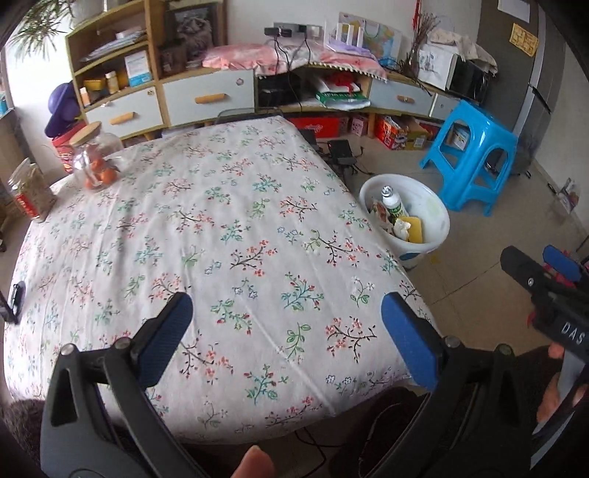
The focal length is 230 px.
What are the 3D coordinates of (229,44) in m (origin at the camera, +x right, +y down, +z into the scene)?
(-0.278, -0.913, 0.797)

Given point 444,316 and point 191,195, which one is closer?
point 191,195

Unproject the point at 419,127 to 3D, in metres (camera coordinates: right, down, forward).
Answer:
(0.801, -0.629, 1.089)

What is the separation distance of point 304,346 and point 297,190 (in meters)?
0.24

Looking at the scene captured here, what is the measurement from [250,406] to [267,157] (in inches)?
15.93

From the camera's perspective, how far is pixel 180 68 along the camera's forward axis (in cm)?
68.2

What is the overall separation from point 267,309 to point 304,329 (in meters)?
0.05

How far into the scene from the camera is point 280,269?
0.896ft

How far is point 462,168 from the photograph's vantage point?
2.410 ft

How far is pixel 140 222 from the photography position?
1.033 ft

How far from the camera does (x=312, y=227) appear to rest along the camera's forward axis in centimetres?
31.6

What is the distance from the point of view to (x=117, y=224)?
304 mm

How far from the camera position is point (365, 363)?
198mm

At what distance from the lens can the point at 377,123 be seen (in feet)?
3.70

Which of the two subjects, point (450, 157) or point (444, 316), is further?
point (450, 157)

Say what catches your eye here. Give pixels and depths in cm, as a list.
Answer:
- floral tablecloth [206,228]: 31.2 cm

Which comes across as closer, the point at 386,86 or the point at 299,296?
the point at 299,296

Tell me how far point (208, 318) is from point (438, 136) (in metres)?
1.23
